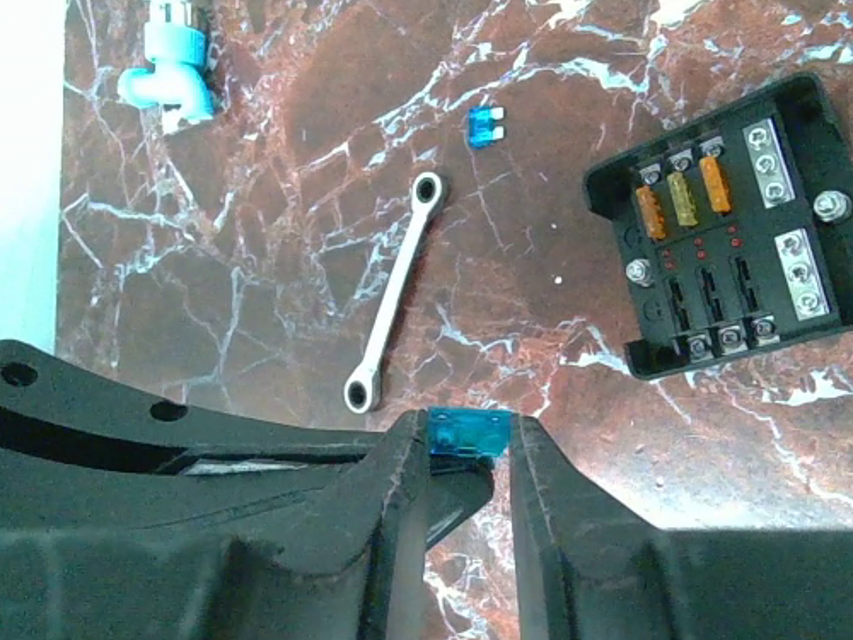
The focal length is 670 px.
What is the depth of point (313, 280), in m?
0.40
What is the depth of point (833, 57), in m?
0.23
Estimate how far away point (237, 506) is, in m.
0.14
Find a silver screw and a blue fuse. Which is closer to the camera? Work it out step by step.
Silver screw: pixel (637, 272), depth ≈ 25.8 cm
Blue fuse: pixel (466, 434), depth ≈ 14.1 cm
Comparison: 14.1 < 25.8
Closer: blue fuse
